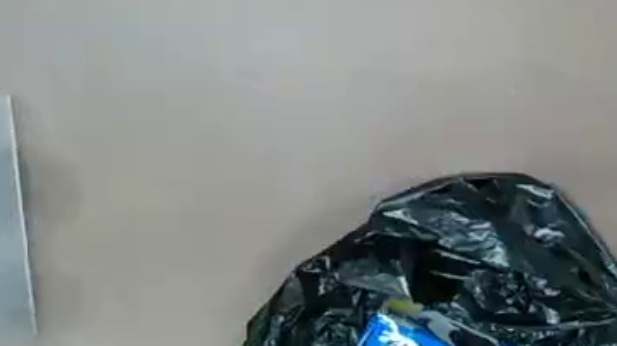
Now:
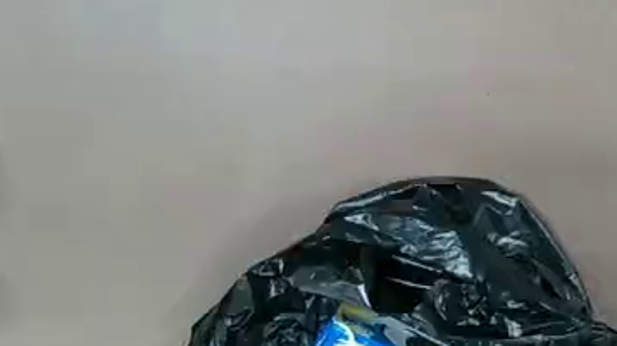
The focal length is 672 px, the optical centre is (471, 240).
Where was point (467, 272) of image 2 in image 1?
[504, 262]
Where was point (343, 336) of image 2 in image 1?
[388, 328]
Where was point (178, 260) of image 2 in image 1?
[234, 262]
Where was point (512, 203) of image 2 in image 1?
[548, 195]
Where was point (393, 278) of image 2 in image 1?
[433, 270]
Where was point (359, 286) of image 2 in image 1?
[400, 278]
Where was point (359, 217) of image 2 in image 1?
[398, 212]
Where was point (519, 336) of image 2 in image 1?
[557, 323]
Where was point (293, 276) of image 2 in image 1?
[338, 271]
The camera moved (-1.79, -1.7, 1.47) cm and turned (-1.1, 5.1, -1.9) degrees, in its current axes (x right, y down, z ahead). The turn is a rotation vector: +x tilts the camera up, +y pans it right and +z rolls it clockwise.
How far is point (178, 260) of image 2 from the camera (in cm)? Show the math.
Match in image 1: (234, 262)
Lens distortion: small
With the camera's turn undone = (234, 262) rotated by (1.1, -5.1, 1.9) degrees = (164, 240)
Shift in y = 240 - 260 = -20 px
Pixels from centre = 240 - 240 = 0 px
Depth = (focal length · move down - pixels from centre · move ahead) / shift = (672 · (-1.7) - 0 · 1.47) / (-20) = (-1142.4 - 0) / (-20) = -1142.4 / (-20) = 57.1 cm
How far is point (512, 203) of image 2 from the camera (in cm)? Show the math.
Match in image 1: (548, 195)
Lens distortion: small
With the camera's turn undone = (548, 195) rotated by (1.1, -5.1, 1.9) degrees = (490, 184)
Shift in x = 490 - 512 = -22 px
Pixels from centre = 490 - 471 = 19 px
Depth = (focal length · move right - pixels from centre · move ahead) / shift = (672 · (-1.79) - 19 · 1.47) / (-22) = (-1202.88 - 27.93) / (-22) = -1230.81 / (-22) = 55.9 cm
